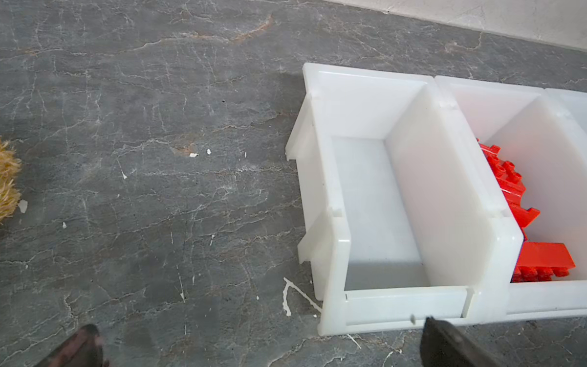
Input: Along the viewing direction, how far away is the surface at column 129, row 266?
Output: approx. 22.9 cm
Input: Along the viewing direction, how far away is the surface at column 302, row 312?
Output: approx. 24.8 cm
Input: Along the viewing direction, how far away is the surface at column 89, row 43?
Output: approx. 31.3 cm
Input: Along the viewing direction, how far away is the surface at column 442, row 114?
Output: approx. 27.3 cm
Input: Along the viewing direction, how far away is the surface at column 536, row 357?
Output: approx. 28.5 cm
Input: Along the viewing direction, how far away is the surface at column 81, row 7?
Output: approx. 33.4 cm
